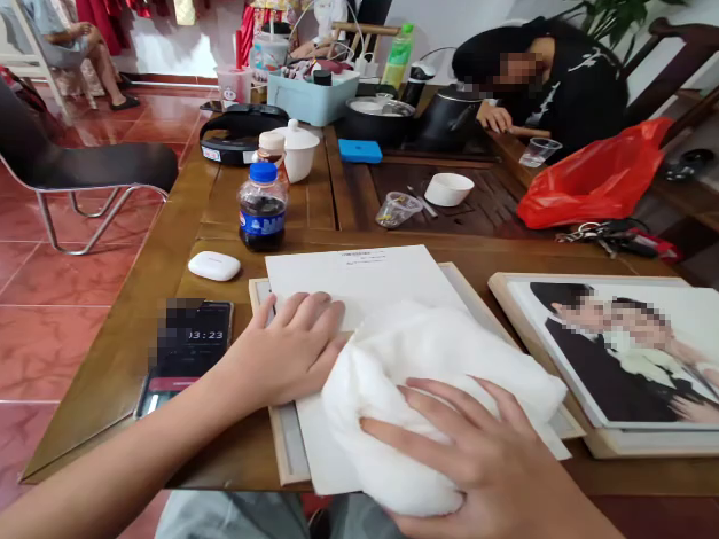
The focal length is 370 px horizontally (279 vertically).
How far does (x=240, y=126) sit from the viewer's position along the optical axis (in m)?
0.795

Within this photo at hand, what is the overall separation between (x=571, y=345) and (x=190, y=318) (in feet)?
1.316

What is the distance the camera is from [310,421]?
0.937 feet

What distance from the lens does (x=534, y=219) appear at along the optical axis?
2.485 ft

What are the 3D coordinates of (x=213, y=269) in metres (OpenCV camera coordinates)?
(-0.184, -0.001, 0.435)

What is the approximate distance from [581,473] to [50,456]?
46.6 cm

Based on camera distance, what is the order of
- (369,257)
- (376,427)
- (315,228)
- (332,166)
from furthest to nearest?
(332,166), (315,228), (369,257), (376,427)

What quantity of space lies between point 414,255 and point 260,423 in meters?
0.301

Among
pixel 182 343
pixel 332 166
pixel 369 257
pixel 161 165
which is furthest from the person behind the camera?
pixel 161 165

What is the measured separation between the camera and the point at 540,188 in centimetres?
73.2

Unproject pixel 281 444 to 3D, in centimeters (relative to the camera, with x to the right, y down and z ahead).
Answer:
(-6.4, 18.8, 28.9)

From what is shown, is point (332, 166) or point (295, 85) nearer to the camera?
point (332, 166)

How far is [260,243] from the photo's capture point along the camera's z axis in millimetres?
484

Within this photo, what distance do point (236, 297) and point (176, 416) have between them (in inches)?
8.16

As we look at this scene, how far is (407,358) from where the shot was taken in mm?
327

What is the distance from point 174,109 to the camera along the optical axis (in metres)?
3.266

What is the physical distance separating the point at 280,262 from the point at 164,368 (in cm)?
19.2

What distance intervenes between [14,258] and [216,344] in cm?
155.6

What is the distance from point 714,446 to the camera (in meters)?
0.389

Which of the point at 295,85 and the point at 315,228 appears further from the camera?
the point at 295,85

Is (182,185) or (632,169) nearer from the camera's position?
(182,185)

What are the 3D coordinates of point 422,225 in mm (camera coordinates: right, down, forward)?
(109, -106, 709)

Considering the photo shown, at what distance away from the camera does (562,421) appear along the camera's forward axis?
1.177 ft
